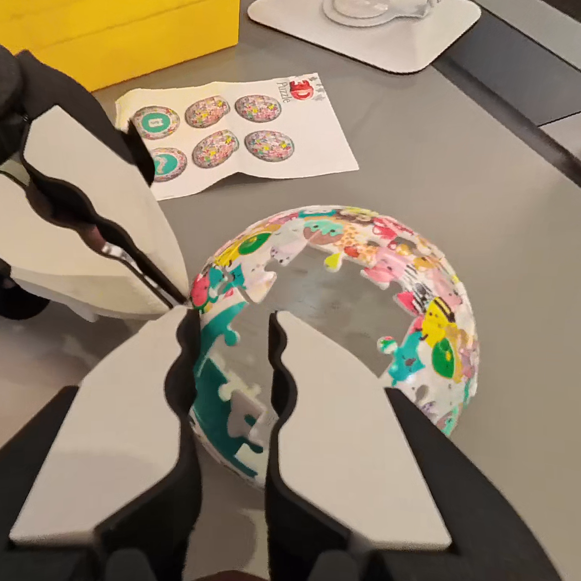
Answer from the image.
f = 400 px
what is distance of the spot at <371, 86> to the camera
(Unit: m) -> 0.444
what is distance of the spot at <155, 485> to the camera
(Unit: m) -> 0.063
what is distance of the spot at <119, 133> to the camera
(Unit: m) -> 0.160
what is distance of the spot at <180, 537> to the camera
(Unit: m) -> 0.068
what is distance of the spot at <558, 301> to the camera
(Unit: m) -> 0.301
